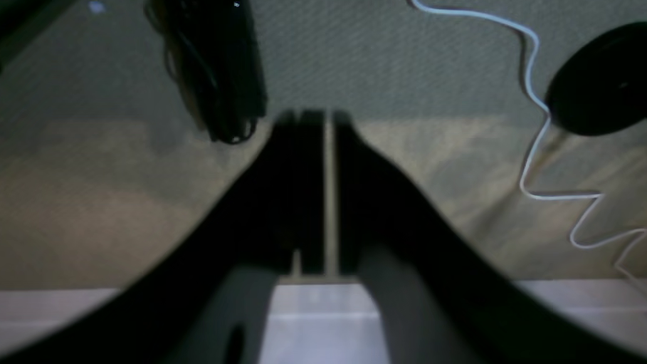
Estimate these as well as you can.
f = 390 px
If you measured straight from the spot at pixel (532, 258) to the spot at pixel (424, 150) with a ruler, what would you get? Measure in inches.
22.3 in
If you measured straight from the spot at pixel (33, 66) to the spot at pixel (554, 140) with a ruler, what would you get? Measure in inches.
37.9 in
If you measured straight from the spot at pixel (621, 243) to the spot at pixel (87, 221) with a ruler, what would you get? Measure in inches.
54.4 in
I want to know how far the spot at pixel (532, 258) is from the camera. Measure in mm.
1108 mm
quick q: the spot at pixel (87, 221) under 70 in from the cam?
Yes
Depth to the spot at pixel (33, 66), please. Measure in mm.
623 mm
